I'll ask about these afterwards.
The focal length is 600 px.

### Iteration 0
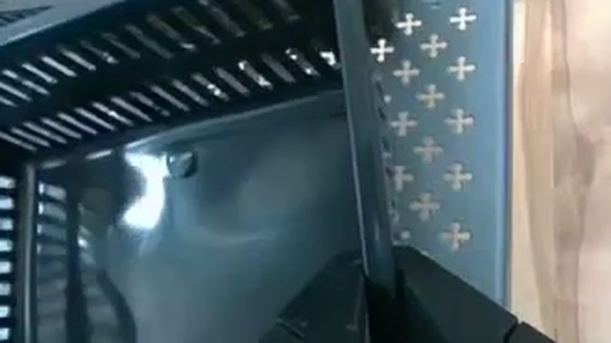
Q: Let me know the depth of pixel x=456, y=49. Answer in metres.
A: about 0.170 m

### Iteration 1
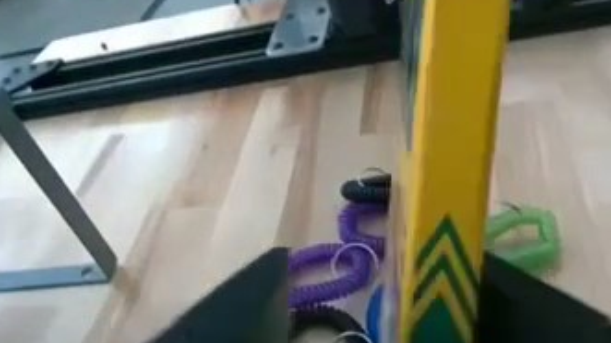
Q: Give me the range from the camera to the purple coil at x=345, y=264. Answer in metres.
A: about 0.327 m

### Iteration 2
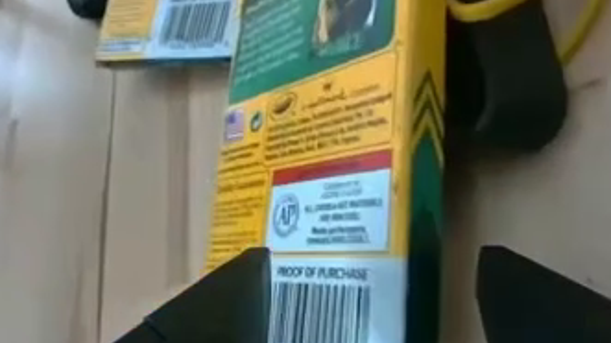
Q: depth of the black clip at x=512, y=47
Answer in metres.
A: about 0.112 m

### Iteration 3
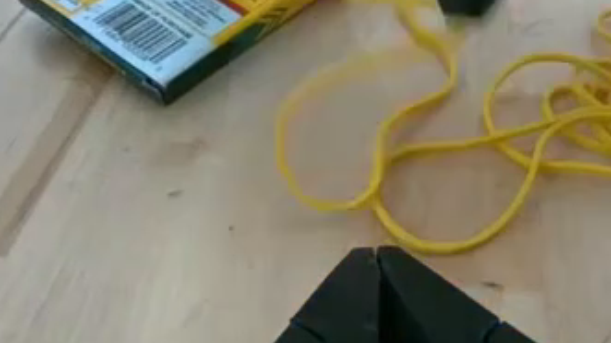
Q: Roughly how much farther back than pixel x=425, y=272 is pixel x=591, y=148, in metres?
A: about 0.085 m
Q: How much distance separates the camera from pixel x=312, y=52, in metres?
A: about 0.207 m

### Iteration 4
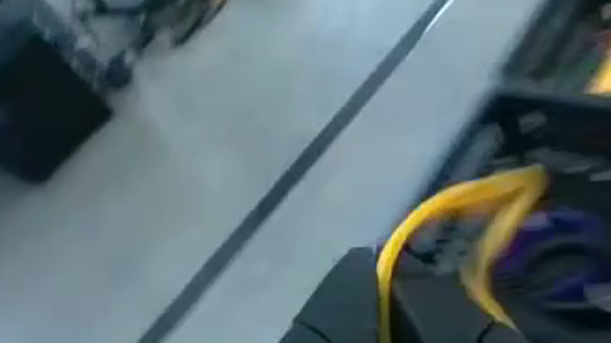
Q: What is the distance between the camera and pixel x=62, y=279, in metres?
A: about 2.062 m
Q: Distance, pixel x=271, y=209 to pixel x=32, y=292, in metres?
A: about 0.937 m
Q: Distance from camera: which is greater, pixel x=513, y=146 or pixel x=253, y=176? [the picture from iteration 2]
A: pixel x=253, y=176

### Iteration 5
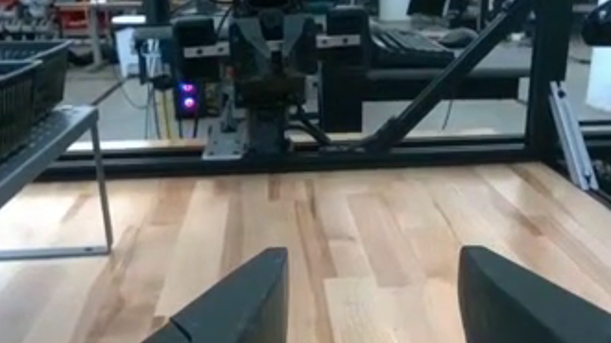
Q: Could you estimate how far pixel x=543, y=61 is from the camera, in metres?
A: about 0.739 m
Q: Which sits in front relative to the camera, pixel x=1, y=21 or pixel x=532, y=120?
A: pixel x=532, y=120
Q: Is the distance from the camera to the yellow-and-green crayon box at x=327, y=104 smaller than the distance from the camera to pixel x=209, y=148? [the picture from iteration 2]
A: yes
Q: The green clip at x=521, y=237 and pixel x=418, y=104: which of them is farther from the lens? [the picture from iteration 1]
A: the green clip at x=521, y=237
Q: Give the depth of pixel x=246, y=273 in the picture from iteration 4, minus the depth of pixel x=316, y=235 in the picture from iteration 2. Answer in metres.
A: 1.580 m
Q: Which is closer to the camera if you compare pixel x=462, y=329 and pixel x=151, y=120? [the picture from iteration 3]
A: pixel x=462, y=329
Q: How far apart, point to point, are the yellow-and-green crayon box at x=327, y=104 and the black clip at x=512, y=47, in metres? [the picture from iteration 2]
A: about 0.039 m
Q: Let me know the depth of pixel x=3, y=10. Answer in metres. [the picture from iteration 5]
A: about 4.107 m
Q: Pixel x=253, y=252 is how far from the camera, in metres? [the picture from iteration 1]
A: about 0.358 m
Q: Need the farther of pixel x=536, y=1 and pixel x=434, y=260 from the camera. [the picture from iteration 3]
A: pixel x=536, y=1
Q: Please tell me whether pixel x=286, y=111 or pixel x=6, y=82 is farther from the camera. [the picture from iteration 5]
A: pixel x=286, y=111
